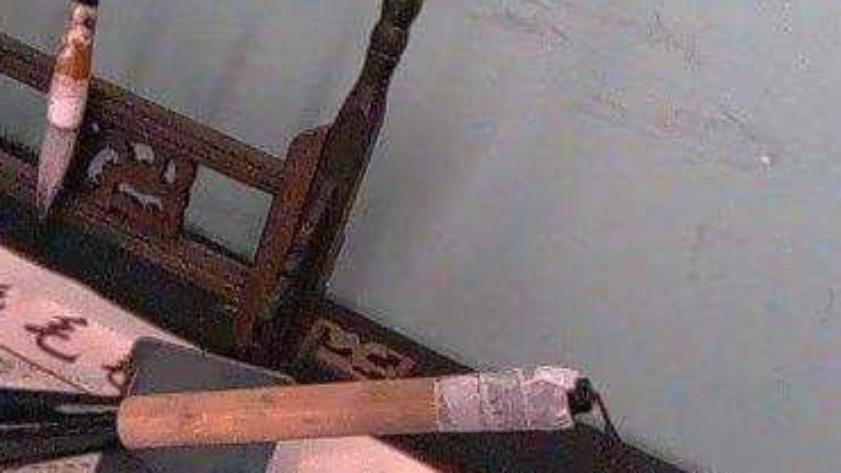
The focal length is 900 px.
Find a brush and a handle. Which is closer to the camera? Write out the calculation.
Brush: pixel (71, 64), depth ≈ 30.3 cm
Handle: pixel (517, 399), depth ≈ 20.6 cm
Depths: 20.6 < 30.3
Closer to the camera: handle
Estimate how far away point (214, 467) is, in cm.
24.1
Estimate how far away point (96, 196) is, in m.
0.337
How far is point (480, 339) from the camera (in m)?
0.450
